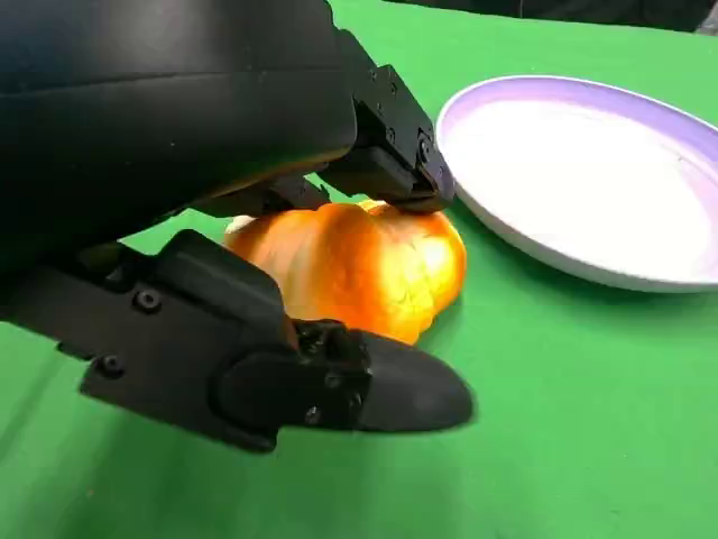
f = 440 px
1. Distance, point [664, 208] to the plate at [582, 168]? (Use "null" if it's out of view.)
0.052 m
